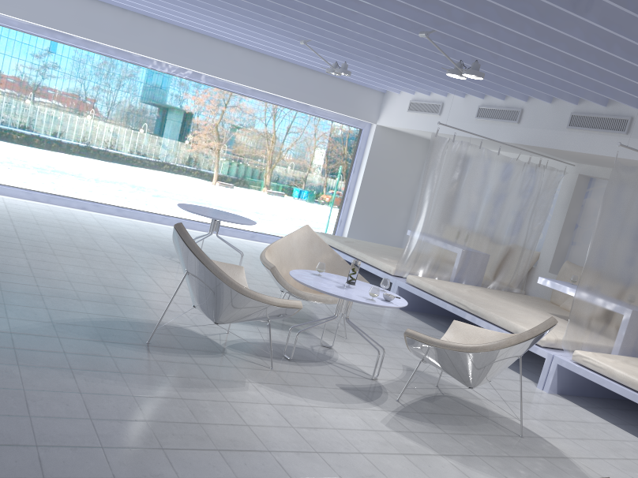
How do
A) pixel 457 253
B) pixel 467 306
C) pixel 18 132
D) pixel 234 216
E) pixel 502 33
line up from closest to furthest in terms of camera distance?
pixel 502 33 < pixel 467 306 < pixel 234 216 < pixel 457 253 < pixel 18 132

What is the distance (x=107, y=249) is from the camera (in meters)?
6.61

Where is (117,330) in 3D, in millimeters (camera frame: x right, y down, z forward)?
(-1240, 566, 4256)

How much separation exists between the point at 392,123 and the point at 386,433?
21.8 ft

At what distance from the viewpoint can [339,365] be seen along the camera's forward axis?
4.76 m

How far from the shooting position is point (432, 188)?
24.0ft

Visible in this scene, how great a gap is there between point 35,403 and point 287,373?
1677 millimetres

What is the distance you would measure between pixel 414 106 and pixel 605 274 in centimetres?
442

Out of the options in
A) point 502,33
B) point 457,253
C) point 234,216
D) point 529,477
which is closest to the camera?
point 529,477

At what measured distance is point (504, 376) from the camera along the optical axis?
566 cm

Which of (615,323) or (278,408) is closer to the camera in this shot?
(278,408)

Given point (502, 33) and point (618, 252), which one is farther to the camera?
point (618, 252)

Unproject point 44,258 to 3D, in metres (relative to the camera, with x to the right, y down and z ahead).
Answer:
(-2.23, 0.16, 5.62)

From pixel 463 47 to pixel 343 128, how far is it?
613 centimetres

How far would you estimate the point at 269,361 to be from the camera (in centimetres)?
444

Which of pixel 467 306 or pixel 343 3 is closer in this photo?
pixel 343 3

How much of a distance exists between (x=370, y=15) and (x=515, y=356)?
2799mm

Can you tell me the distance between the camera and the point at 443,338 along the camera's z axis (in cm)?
478

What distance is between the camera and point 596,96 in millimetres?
6651

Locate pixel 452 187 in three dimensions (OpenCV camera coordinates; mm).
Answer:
(1400, -543, 7444)

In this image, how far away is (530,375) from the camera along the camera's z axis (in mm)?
5917

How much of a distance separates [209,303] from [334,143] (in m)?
8.07

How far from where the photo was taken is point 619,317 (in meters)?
5.77
